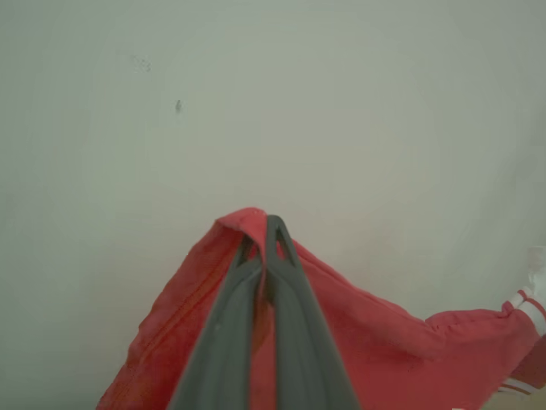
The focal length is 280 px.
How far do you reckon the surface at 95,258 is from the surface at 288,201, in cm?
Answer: They're about 19.0cm apart.
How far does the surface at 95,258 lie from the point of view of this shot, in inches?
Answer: It's 8.7in away.
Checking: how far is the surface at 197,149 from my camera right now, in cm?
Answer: Somewhere near 23.8cm.
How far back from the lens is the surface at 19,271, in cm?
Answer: 19.5cm, roughly.
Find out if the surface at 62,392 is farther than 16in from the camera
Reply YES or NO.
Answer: NO
